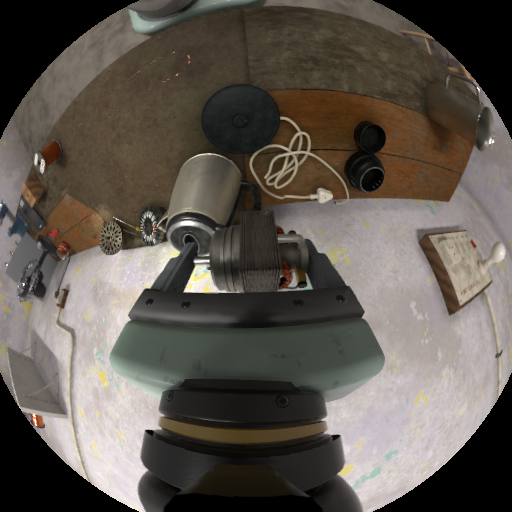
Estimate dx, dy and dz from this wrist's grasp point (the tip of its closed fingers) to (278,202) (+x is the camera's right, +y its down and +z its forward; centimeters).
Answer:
(6.8, -13.6, 26.9)

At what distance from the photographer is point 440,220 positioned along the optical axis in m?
0.371

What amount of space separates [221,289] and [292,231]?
0.084m

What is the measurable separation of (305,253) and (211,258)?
7.2 centimetres

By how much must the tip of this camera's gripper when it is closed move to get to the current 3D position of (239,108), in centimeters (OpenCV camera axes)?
(-2.2, -25.7, 5.8)

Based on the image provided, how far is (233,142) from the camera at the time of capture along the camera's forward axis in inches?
11.00

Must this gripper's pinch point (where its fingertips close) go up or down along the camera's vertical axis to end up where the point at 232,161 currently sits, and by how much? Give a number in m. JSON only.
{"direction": "up", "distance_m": 0.198}

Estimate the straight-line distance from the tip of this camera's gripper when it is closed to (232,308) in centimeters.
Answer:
9.9

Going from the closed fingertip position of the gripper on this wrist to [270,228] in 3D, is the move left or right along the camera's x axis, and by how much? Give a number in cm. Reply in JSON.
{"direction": "right", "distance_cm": 1.9}

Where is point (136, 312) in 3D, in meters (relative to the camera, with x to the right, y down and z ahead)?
(-0.057, 0.027, 0.063)

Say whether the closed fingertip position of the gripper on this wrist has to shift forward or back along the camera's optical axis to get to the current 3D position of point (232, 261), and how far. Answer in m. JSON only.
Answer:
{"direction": "back", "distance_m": 0.044}

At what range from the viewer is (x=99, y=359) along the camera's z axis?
11.29 inches

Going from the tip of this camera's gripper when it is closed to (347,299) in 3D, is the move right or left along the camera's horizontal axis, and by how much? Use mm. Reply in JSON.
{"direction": "right", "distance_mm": 51}

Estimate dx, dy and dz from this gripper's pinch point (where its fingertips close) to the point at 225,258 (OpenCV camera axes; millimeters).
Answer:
(-14, 8, -44)

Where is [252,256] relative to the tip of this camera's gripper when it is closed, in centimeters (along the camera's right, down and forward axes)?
(0.6, 0.7, -5.2)

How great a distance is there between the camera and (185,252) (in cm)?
14.0

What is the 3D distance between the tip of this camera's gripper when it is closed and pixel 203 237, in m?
0.106

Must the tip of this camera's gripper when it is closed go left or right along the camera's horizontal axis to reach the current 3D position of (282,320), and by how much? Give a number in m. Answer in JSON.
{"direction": "right", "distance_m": 0.018}

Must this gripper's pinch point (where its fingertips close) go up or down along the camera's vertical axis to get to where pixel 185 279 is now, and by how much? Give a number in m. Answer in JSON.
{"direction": "down", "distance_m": 0.026}

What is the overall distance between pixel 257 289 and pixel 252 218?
5.7 centimetres
